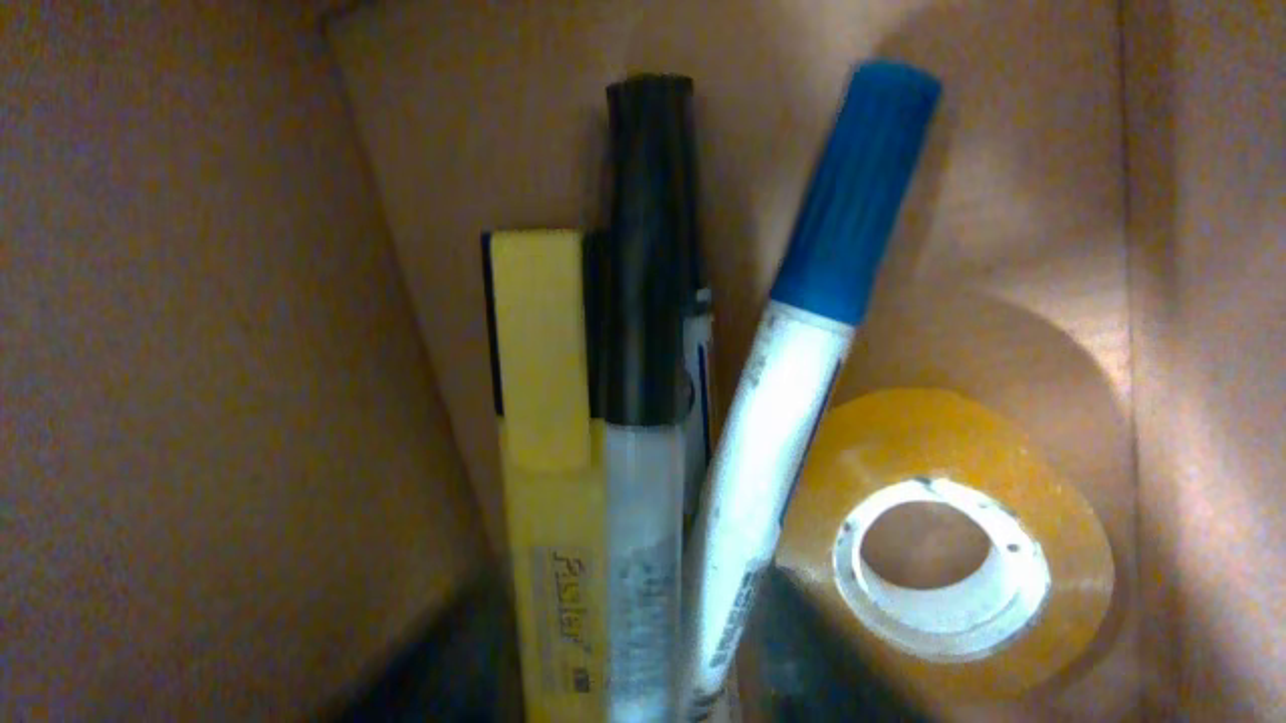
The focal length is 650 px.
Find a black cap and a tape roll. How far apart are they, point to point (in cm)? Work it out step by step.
Black cap: pixel (650, 254), depth ≈ 9.9 cm
Tape roll: pixel (967, 641), depth ≈ 12.1 cm
Difference across the image ≈ 9.1 cm
Depth difference = 12.1 − 9.9 = 2.2 cm
Distance = √(difference across the image² + depth difference²) = √(9.1² + 2.2²) = 9.4 cm
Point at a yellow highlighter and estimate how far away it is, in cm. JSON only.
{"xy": [533, 260], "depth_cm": 10.5}
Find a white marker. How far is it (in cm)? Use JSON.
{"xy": [818, 298], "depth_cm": 10.2}
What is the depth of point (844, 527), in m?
0.115
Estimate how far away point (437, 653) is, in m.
0.066
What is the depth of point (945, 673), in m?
0.122
